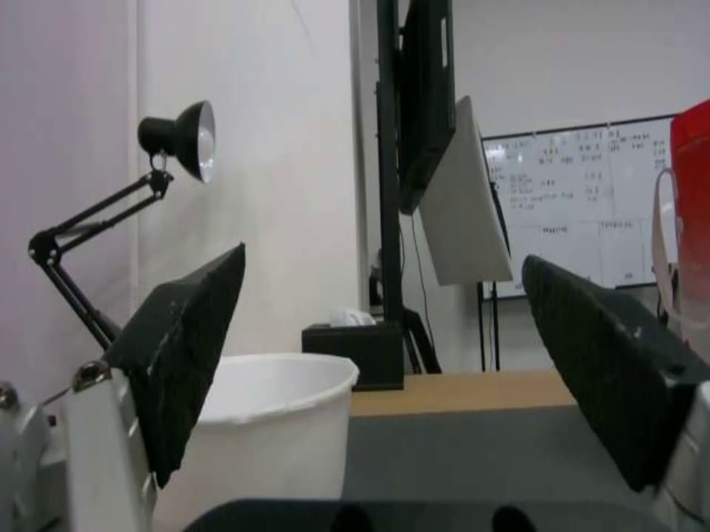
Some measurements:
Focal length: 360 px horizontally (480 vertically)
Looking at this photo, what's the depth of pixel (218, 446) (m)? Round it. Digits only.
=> 0.25
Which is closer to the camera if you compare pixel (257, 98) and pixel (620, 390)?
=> pixel (620, 390)
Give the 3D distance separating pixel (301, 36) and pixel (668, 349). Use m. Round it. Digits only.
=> 0.92
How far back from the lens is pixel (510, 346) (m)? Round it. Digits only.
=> 2.89
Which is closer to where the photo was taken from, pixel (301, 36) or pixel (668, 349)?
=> pixel (668, 349)
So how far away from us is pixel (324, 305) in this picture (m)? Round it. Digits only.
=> 0.84
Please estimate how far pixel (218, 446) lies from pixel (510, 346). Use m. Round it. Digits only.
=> 3.00
